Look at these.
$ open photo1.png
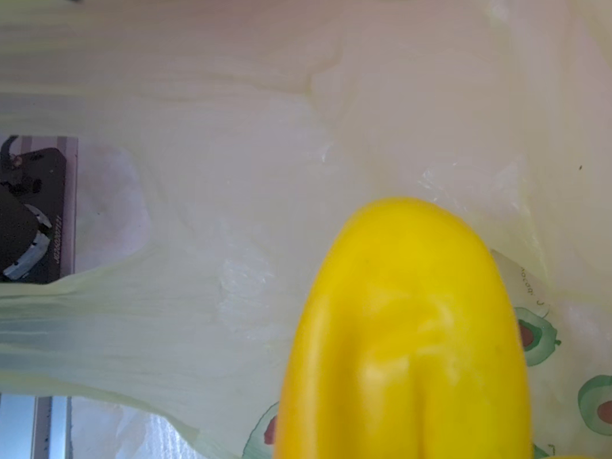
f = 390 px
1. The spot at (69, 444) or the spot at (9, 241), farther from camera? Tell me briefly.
That's the spot at (9, 241).
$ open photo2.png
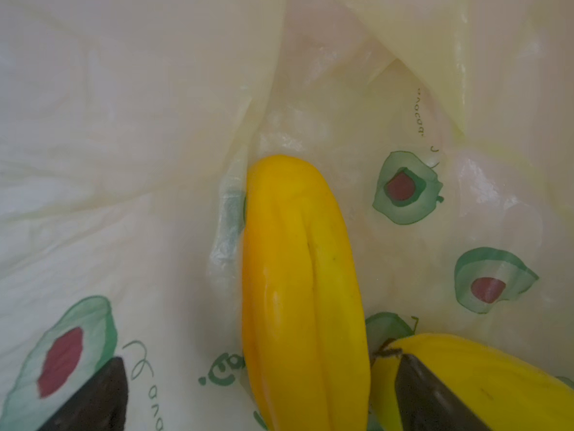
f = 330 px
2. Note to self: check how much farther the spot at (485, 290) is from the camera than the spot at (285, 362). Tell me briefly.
Roughly 8 centimetres farther from the camera.
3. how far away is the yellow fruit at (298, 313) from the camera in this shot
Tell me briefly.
I'd estimate 13 centimetres.
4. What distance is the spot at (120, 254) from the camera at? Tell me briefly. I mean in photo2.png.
I'd say 15 centimetres.
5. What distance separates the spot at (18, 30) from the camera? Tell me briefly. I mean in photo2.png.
14 centimetres or so.
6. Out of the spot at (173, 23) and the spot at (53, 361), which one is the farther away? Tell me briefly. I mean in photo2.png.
It would be the spot at (173, 23).
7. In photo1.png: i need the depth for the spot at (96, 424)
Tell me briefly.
It's about 29 centimetres away.
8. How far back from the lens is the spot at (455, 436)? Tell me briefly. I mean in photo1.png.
I'd estimate 5 centimetres.
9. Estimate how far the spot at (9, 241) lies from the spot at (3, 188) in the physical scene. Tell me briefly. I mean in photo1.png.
I get 4 centimetres.
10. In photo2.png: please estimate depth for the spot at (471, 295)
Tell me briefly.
21 centimetres.
